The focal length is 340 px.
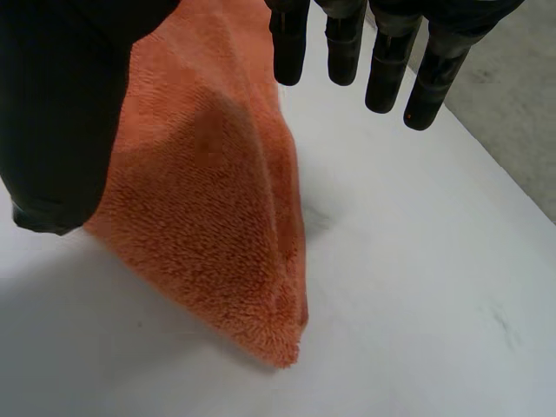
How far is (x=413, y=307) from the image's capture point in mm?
251

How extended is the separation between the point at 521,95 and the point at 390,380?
0.558 meters

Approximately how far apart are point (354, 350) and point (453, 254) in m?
0.177

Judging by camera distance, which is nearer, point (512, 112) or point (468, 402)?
point (468, 402)

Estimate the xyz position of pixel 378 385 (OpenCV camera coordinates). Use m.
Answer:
(0.060, 0.105, 0.199)

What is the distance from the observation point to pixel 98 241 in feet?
0.520

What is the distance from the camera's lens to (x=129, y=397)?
0.134 metres

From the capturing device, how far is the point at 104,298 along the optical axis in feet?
0.482

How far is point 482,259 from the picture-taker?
13.80 inches

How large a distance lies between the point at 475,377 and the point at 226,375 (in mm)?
196

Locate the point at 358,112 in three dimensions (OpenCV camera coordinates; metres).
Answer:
(0.093, -0.104, 0.383)

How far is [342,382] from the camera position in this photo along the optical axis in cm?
18.7

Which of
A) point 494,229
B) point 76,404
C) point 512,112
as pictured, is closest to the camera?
point 76,404

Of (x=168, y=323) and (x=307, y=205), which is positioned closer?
(x=168, y=323)

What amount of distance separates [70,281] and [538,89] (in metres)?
0.674

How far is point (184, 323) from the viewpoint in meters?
0.159

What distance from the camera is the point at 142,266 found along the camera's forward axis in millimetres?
158

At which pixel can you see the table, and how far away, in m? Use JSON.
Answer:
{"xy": [418, 287], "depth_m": 0.267}
